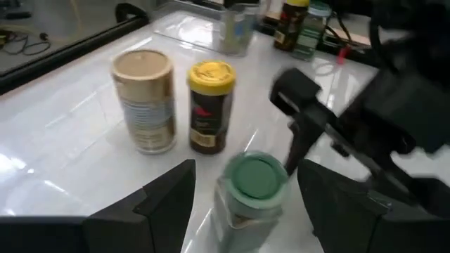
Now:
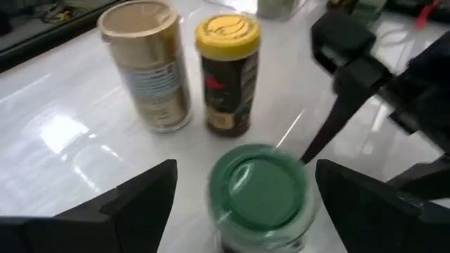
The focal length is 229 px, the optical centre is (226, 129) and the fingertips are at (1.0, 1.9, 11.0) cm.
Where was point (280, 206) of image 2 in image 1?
[266, 188]
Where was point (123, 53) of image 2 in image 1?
[130, 91]
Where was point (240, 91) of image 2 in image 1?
[221, 118]
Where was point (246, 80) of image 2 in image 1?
[225, 109]
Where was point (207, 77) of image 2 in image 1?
[195, 107]
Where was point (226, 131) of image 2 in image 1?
[208, 150]
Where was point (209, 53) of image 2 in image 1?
[199, 90]
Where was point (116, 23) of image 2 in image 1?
[126, 68]
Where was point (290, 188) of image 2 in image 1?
[270, 177]
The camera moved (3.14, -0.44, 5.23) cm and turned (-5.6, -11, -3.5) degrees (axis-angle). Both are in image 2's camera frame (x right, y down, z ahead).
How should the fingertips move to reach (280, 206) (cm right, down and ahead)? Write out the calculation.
Match in image 1: (266, 188)
Lens distortion: small
Corrected for the turn = (266, 188) rotated by (5.6, 11, 3.5) degrees = (309, 171)
Disparity in y = 171 − 206 = -35 px
Pixels from centre = 171 − 129 = 42 px
Depth = (focal length × move down − pixels from centre × move ahead) / disparity = (229 × (-0.44) − 42 × 5.23) / (-35) = (-100.76 − 219.66) / (-35) = -320.42 / (-35) = 9.2 cm
Right of the camera = (x − centre x) × depth / focal length = (280 − 226) × 9.2 / 229 = 2.2 cm
Down from the camera = (y − centre y) × depth / focal length = (206 − 129) × 9.2 / 229 = 3.1 cm
From the fingertips = (right, down, depth) − fingertips = (2.2, 3.1, 9.2) − (1.0, 1.9, 11.0) = (1.2, 1.2, -1.8) cm
Between the fingers? yes
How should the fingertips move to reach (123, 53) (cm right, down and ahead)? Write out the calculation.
Match in image 1: (130, 91)
Lens distortion: small
Corrected for the turn = (130, 91) rotated by (5.6, 11, 3.5) degrees = (180, 66)
Disparity in x = 180 − 123 = 57 px
Pixels from centre = 180 − 226 = -46 px
Depth = (focal length × move right − pixels from centre × move ahead) / disparity = (229 × 3.14 − (-46) × 5.23) / 57 = (719.06 − (-240.58)) / 57 = 959.64 / 57 = 16.8 cm
Right of the camera = (x − centre x) × depth / focal length = (123 − 226) × 16.8 / 229 = -7.6 cm
Down from the camera = (y − centre y) × depth / focal length = (53 − 129) × 16.8 / 229 = -5.6 cm
From the fingertips = (right, down, depth) − fingertips = (-7.6, -5.6, 16.8) − (1.0, 1.9, 11.0) = (-8.6, -7.5, 5.8) cm
Between the fingers? no
